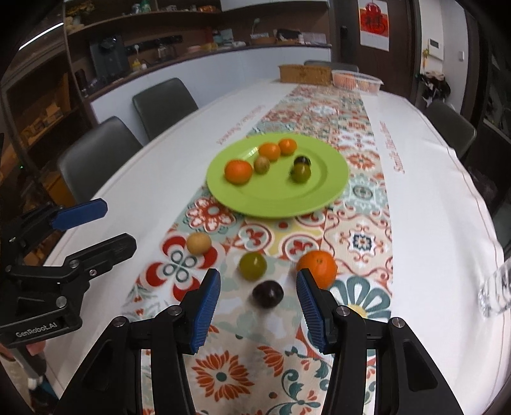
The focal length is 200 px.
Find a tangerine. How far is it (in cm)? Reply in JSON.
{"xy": [320, 262], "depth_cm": 16.7}
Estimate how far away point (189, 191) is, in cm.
30.7
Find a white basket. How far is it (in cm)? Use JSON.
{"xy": [347, 79], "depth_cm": 67.2}
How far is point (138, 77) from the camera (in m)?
0.710
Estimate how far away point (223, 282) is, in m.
0.200
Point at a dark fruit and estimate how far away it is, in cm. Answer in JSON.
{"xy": [268, 293], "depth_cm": 16.7}
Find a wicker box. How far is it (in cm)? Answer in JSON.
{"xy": [291, 74], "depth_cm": 77.5}
